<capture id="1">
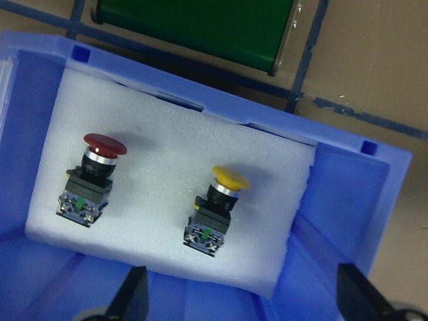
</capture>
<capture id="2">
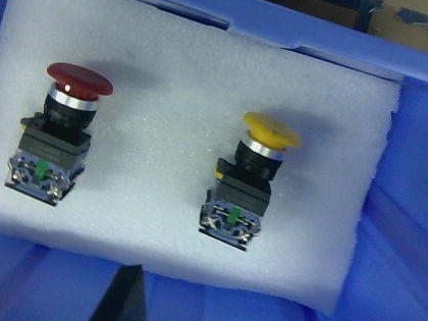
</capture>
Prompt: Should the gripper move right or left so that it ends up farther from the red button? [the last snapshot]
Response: right

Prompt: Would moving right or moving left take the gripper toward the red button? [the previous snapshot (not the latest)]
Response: left

